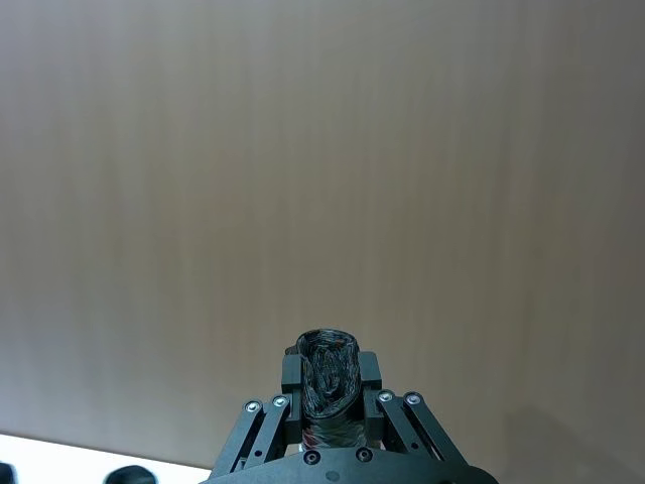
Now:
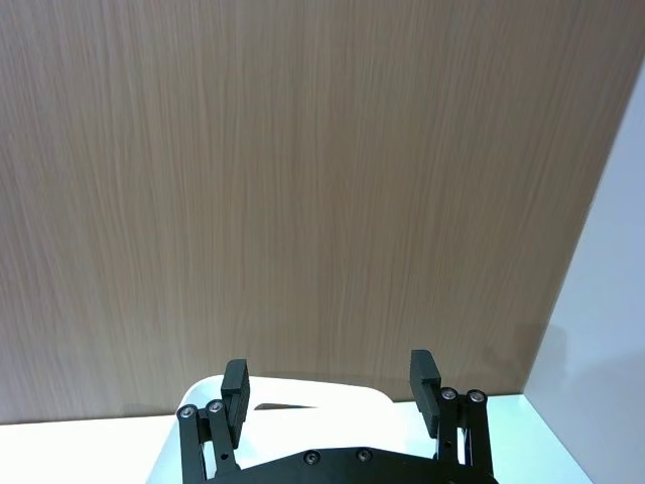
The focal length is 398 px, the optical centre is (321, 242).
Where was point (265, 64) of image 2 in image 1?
[471, 180]
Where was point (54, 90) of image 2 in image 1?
[298, 202]
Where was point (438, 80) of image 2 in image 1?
out of view
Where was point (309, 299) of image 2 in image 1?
[494, 398]
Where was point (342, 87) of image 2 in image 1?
[543, 198]
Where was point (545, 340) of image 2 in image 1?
out of view
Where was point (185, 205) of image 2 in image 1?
[386, 297]
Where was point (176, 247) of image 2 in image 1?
[373, 333]
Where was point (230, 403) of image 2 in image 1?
on the gripper
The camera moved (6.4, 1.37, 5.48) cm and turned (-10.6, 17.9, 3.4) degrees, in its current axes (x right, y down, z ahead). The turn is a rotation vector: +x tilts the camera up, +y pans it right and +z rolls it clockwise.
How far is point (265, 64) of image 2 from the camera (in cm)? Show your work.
Same point in image 1: (471, 180)
Lens distortion: small
Corrected for the turn = (471, 180) rotated by (10.6, -17.9, -3.4) degrees = (338, 102)
Shift in x = 338 - 265 = 73 px
Pixels from centre = 338 - 321 = 17 px
Depth = (focal length * move right - pixels from centre * move ahead) / shift = (398 * 6.4 - 17 * 5.48) / 73 = (2547.2 - 93.16) / 73 = 2454.04 / 73 = 33.6 cm
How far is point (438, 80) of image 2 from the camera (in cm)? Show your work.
Same point in image 1: out of view, so can't triangulate
Estimated depth: about 35.4 cm
